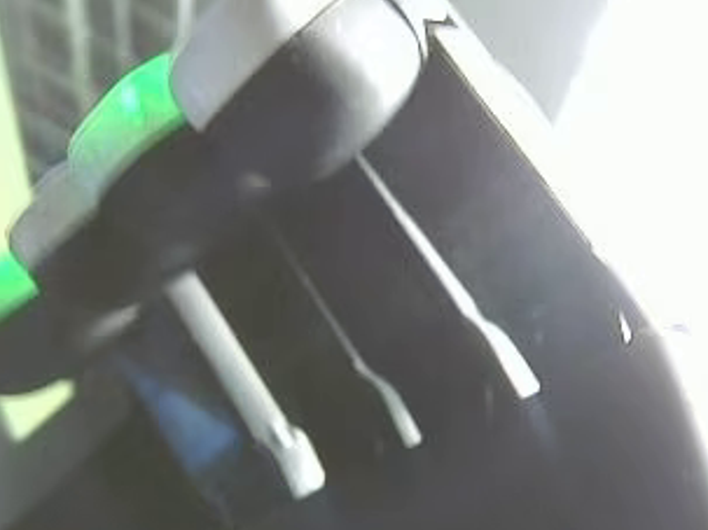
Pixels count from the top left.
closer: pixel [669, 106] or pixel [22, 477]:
Pixel [669, 106]
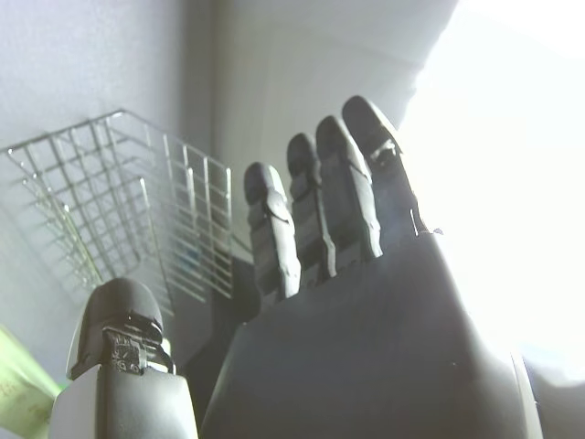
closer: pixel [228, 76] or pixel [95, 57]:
Pixel [95, 57]
